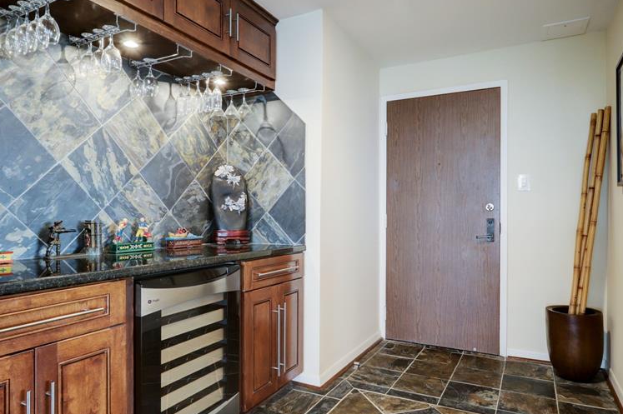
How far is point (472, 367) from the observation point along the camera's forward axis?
3137 mm

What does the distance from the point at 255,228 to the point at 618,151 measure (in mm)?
2212

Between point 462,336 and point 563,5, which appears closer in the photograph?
point 563,5

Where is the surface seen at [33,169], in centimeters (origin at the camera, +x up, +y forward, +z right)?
(16, 191, -118)

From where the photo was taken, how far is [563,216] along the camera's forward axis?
321 centimetres

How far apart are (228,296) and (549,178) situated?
8.09 ft

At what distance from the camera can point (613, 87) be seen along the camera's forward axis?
284 centimetres

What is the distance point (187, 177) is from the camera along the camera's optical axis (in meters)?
2.76

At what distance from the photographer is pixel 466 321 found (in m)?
3.49

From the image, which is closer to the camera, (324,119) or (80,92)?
(80,92)

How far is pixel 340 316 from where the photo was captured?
309 cm

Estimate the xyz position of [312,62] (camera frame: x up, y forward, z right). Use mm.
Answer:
(902, 2830, 4)

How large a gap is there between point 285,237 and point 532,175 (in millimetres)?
1869

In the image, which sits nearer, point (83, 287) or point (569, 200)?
point (83, 287)

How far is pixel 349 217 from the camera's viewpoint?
3235 millimetres

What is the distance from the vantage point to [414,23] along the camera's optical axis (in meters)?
2.98

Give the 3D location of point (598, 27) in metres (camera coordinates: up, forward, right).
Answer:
(1.20, 3.03, 1.91)

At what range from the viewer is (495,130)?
342cm

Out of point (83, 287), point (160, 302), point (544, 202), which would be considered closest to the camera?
point (83, 287)

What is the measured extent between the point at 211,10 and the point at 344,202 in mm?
1471

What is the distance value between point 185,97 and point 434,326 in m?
2.54

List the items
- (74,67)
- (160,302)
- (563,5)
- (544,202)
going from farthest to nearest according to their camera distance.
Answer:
(544,202) > (563,5) > (74,67) > (160,302)

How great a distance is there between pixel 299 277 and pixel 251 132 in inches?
41.0
